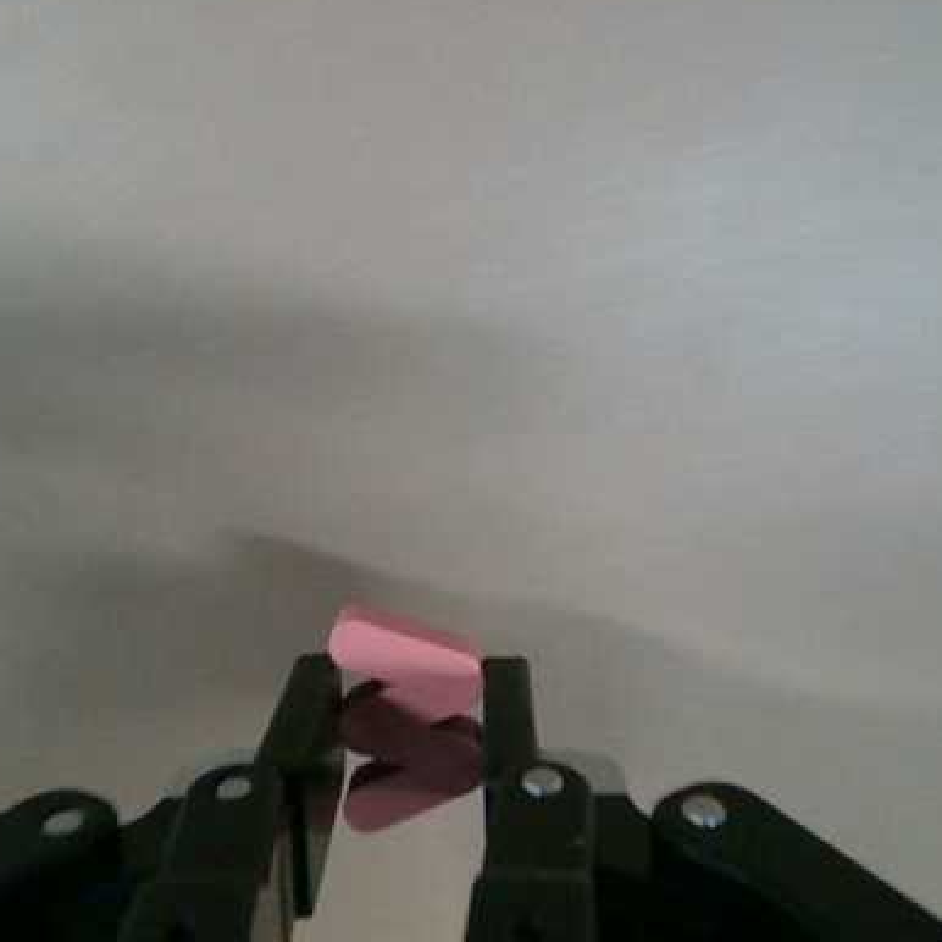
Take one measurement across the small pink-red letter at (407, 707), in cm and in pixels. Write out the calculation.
Actual size ~ 3.3 cm
Edge pixels: (407, 618), (407, 818)
Apparent size = 818 - 618 = 200 px
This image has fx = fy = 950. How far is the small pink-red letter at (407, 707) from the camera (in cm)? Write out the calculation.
Distance from the camera = focal length * actual size / apparent size = 950 * 3.3 / 200 = 15.7 cm
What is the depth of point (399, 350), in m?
0.207
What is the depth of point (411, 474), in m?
0.209
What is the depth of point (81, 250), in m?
0.205
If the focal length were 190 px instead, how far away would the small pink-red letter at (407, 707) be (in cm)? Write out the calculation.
Distance from the camera = focal length * actual size / apparent size = 190 * 3.3 / 200 = 3.1 cm
